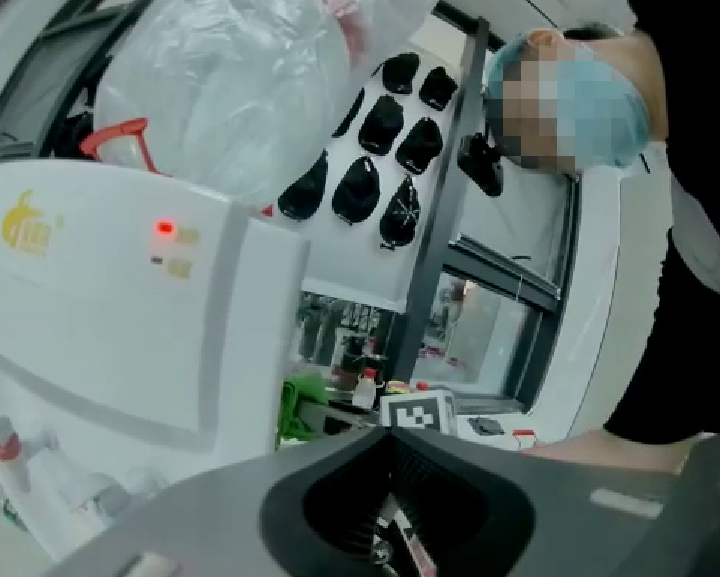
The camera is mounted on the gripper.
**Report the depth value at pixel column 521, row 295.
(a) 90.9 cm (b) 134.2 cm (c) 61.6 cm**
(a) 90.9 cm

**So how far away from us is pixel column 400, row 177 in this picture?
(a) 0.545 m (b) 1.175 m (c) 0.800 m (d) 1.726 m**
(c) 0.800 m

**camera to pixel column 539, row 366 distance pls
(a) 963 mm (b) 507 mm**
(a) 963 mm

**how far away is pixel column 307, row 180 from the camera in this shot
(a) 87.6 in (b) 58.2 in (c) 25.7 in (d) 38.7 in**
(c) 25.7 in

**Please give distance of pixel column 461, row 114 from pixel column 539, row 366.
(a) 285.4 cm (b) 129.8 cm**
(b) 129.8 cm

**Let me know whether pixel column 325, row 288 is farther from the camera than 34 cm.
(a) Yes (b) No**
(a) Yes

